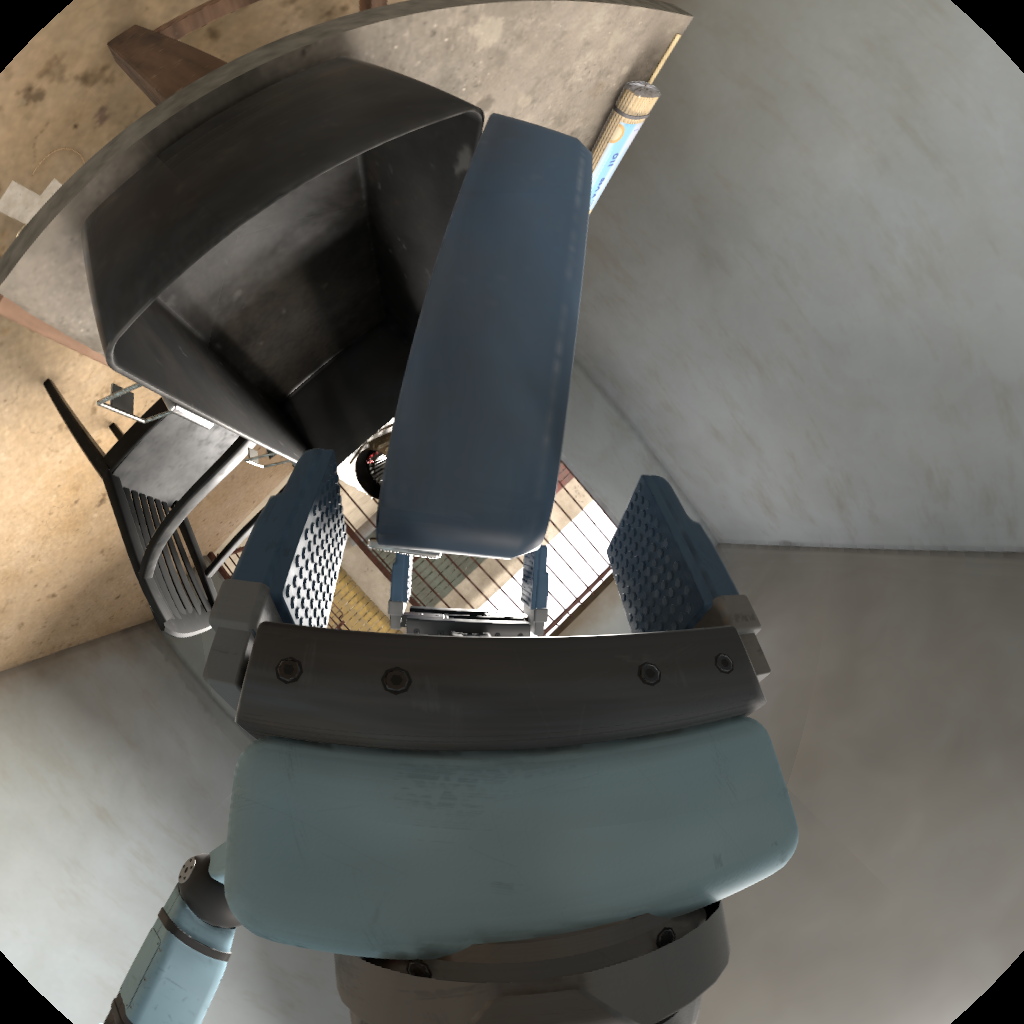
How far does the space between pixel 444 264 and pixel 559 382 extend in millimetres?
56

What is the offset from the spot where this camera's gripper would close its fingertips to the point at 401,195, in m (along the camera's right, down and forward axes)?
(-0.075, -0.236, 0.102)

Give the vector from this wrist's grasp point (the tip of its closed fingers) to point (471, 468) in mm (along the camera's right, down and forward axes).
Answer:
(-4, -11, -14)

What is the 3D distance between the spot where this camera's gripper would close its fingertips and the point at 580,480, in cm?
294.3

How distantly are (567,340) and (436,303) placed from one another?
4.5 centimetres

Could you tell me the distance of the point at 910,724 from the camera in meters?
0.845

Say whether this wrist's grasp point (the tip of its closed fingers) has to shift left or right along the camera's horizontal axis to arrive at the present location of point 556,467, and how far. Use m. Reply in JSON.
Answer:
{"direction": "right", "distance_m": 0.022}

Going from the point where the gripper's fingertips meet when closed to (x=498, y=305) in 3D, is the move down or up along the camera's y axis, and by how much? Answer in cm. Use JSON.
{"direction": "up", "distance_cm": 6.6}

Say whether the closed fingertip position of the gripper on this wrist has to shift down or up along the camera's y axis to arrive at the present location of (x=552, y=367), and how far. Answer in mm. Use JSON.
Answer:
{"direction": "up", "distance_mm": 45}

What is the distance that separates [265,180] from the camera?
104mm

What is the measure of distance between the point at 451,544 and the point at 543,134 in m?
0.185

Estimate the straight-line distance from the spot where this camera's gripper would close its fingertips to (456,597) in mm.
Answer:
8844

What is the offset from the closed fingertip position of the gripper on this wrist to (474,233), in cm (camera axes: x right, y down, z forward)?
(-0.5, -9.6, -1.2)

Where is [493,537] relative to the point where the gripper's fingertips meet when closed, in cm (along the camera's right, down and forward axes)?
(0.2, 0.9, -1.1)

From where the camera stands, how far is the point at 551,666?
0.211 feet

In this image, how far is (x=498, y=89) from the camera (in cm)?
21.9

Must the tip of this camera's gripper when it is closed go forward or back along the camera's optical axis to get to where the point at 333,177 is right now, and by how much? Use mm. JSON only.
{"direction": "forward", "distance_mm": 85}

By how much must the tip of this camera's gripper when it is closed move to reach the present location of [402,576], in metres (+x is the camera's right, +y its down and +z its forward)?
(-0.074, 0.050, 0.162)

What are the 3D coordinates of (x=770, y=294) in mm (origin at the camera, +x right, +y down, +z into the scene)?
(1096, -923, 1307)

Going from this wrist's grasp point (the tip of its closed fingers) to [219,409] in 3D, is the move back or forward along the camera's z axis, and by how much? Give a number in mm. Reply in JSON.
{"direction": "forward", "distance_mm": 81}
